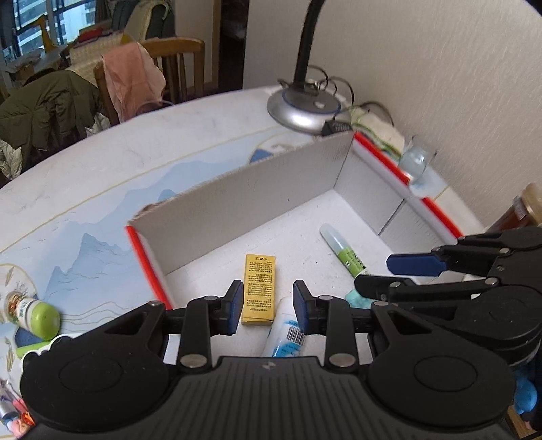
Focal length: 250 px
**What is the distance between the camera and the spot at [314, 330] in inches? Use a full sentence.**
Relative to the camera, the spot at [314, 330] sits at a depth of 4.0 inches.

**The spot at [461, 270] is how far from the camera in inches? Use a full sentence.**
The distance from the camera to the spot at [461, 270] is 5.5 inches.

**Camera-to-spot at [197, 281] range in inches? Use a full sentence.**
Looking through the camera, the spot at [197, 281] is about 10.7 inches away.

**From where this photo was taken, how far away is the spot at [147, 231] in inches? Use a full sentence.**
The range from the camera to the spot at [147, 231] is 7.9 inches.

**Are the camera and the spot at [317, 218] separated by more than 6 inches? Write 1 for yes and 0 for no.**
1

